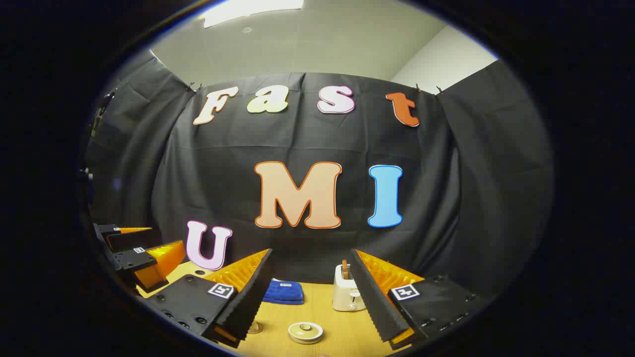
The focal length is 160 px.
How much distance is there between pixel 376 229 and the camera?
0.67 meters

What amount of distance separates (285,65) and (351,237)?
1920 millimetres

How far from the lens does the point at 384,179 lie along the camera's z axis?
0.70 metres

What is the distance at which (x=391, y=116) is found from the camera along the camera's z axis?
0.85 metres

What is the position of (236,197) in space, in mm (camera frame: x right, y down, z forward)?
(-383, 77, 679)

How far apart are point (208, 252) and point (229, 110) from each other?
94.7 centimetres

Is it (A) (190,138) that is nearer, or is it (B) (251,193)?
(B) (251,193)

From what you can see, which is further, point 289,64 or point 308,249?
point 289,64

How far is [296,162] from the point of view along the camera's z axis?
0.71 metres

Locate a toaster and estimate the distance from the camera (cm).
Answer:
(346,293), 38.7 cm

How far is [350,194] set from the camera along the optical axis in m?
0.70

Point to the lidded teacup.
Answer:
(305, 332)

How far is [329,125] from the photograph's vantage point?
78.4cm

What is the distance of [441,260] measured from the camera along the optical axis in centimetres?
57.4

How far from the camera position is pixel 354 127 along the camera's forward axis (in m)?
0.79

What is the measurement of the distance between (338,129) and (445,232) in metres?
0.86

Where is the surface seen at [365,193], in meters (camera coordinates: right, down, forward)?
(0.215, 0.054, 0.700)

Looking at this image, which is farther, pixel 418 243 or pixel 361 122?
pixel 361 122

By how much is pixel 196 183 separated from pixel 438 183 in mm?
1306
